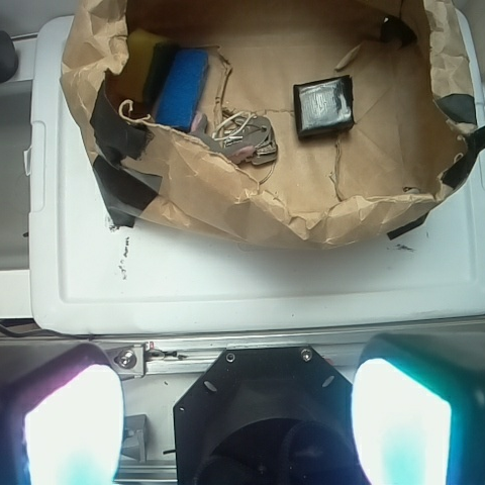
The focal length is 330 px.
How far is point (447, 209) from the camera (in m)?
0.280
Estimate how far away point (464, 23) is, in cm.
28.4
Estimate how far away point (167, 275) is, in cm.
28.2
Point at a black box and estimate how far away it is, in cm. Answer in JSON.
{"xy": [323, 107], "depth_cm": 26.8}
